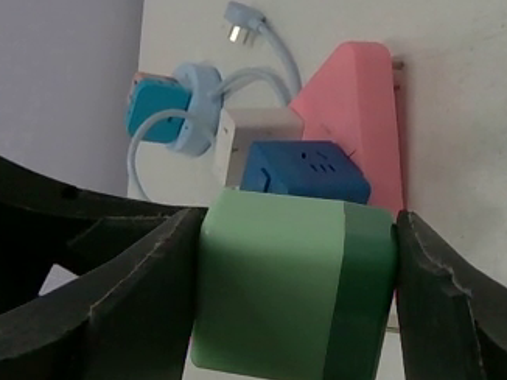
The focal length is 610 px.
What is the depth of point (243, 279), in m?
0.14
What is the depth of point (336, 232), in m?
0.14
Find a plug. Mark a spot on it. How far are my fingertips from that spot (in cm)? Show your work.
Where the fingertips would meet: pixel (299, 226), depth ~ 14.9 cm
Plug: pixel (241, 17), depth ~ 58.0 cm
Forward = object depth - fingertip depth = 58.0 - 14.9 = 43.1 cm
Right of the fingertips ~ -7.3 cm
Down from the fingertips ~ -15.0 cm
Total distance = sqrt(forward**2 + right**2 + down**2) = sqrt(43.1**2 + (-7.3)**2 + (-15.0)**2) = 46.2 cm
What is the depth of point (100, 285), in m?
0.10
